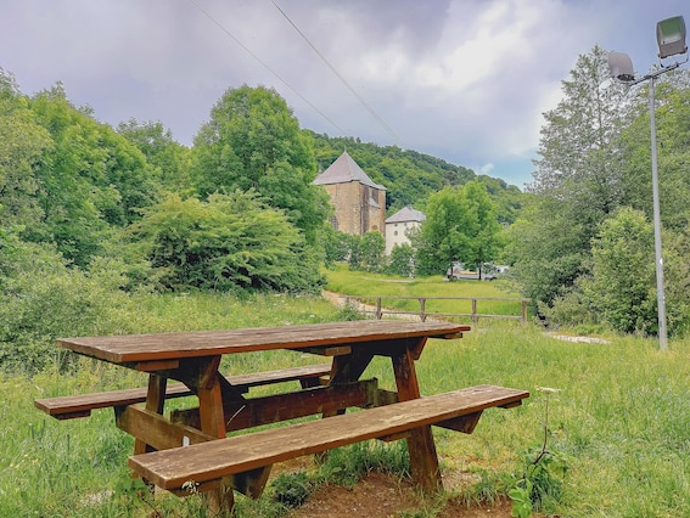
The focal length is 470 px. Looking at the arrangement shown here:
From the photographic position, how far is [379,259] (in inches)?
1760

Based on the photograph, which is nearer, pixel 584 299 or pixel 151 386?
pixel 151 386

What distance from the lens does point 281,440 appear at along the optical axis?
6.09 ft

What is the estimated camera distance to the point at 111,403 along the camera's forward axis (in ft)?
8.17

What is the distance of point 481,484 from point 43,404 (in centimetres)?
233

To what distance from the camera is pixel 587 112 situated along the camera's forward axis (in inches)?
563

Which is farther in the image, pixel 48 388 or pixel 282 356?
pixel 282 356

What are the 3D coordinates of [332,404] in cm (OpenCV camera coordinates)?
(-7, 88, 287)

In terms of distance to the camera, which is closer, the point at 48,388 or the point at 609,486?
the point at 609,486

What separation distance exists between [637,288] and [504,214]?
146 feet

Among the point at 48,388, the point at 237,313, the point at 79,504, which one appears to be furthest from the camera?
the point at 237,313

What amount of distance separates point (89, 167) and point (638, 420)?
45.7 feet

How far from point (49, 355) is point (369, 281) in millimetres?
29083

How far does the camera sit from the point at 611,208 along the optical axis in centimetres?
1347

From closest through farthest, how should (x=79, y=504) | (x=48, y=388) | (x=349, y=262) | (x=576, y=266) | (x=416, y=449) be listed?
(x=79, y=504), (x=416, y=449), (x=48, y=388), (x=576, y=266), (x=349, y=262)

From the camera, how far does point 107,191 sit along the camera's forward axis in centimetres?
1423

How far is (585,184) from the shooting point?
13.6 meters

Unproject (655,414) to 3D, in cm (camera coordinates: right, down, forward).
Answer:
(226, 113, 342)

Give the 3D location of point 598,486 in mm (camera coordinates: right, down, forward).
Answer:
(1306, 1178, 2421)

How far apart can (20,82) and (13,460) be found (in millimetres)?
13203

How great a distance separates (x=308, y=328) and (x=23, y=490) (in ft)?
5.30

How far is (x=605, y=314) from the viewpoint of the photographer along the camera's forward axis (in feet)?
31.9

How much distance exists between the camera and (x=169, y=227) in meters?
12.1
